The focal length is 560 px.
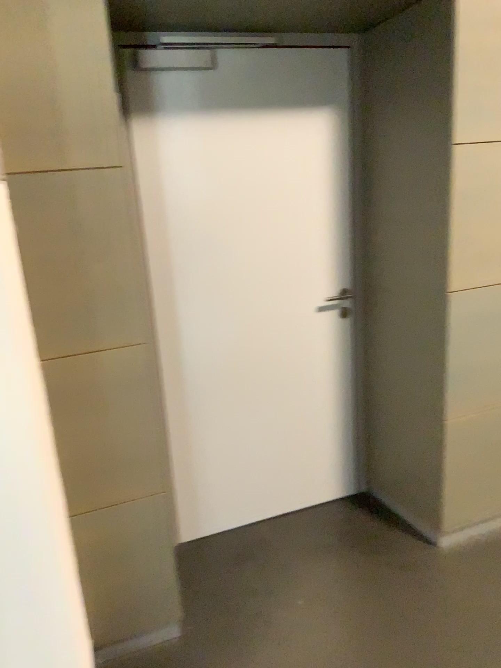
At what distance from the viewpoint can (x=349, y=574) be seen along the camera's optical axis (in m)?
2.19

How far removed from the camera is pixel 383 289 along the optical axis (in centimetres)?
237

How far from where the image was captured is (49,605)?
129 cm

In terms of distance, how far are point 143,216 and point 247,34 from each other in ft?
2.47

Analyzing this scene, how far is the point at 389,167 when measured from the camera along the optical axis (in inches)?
86.7

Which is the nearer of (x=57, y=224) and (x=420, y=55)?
(x=57, y=224)

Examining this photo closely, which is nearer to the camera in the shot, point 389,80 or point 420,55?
point 420,55

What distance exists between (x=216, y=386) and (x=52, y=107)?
49.6 inches

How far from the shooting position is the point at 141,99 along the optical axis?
1943 millimetres

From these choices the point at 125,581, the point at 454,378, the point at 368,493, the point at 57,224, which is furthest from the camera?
the point at 368,493

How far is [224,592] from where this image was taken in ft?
7.01

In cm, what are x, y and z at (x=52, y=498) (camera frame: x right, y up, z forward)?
(-43, -38, 123)

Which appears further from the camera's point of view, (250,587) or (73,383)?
(250,587)

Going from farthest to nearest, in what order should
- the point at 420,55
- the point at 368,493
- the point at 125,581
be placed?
the point at 368,493
the point at 420,55
the point at 125,581

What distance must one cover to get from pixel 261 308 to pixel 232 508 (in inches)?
36.1

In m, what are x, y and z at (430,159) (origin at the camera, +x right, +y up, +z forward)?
(0.65, 0.60, 1.99)

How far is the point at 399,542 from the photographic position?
2350 millimetres

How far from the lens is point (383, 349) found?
244 centimetres

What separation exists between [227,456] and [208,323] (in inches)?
23.9

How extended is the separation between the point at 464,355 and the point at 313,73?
1.22 m

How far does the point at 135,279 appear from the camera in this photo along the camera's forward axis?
63.4 inches

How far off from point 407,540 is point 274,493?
603 millimetres

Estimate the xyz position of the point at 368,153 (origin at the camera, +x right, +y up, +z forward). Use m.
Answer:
(0.49, 0.71, 2.29)
